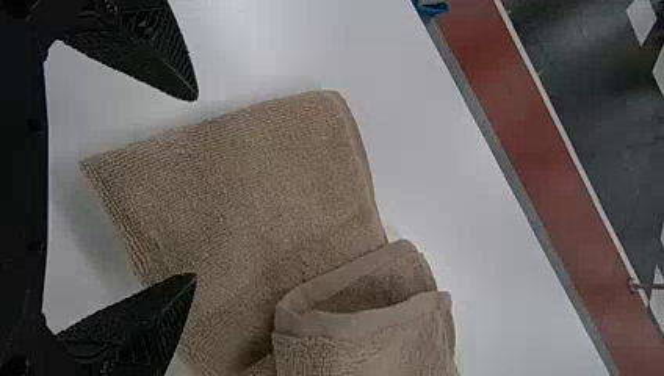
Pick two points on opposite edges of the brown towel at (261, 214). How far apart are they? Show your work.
Actual size: about 17.1 cm
Endpoints: (140, 278), (366, 161)
Apparent size = sqrt((366 - 140)^2 + (278 - 161)^2) = 254 px
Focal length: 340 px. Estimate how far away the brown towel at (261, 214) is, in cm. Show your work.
Distance = focal length * actual size / apparent size = 340 * 17.1 / 254 = 22.9 cm
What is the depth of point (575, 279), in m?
2.186
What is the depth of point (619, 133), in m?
3.335
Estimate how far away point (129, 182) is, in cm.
18.1
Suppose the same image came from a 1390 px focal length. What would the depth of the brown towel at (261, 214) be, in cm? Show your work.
Distance = focal length * actual size / apparent size = 1390 * 17.1 / 254 = 93.6 cm
